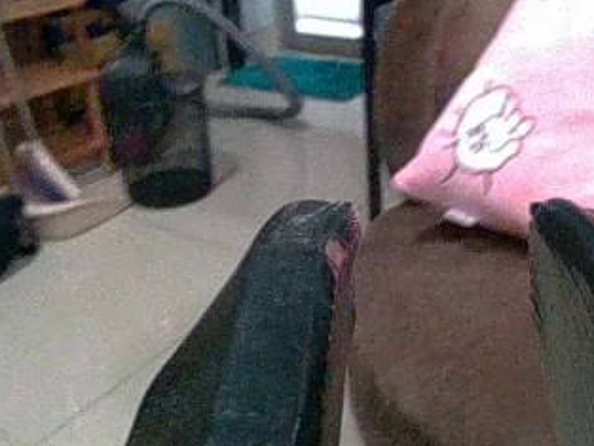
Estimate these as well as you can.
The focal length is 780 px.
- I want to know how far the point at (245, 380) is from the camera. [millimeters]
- 65 mm
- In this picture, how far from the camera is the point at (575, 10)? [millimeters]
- 684 mm
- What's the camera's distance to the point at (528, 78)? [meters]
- 0.680 m
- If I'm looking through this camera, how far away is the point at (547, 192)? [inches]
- 25.3 in
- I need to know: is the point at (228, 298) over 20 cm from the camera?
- no
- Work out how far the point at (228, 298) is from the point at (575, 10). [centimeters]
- 69.4 cm
